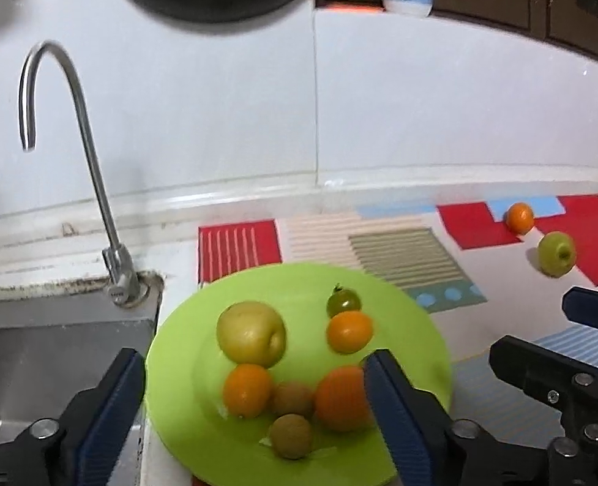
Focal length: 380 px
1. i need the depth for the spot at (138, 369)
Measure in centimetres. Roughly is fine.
about 10 centimetres
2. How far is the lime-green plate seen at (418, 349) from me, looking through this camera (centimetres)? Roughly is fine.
about 27 centimetres
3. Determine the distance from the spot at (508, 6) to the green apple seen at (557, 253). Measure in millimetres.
about 371 millimetres
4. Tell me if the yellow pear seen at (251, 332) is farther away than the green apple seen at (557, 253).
no
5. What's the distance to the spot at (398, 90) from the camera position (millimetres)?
about 401 millimetres
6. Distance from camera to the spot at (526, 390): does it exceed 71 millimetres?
yes
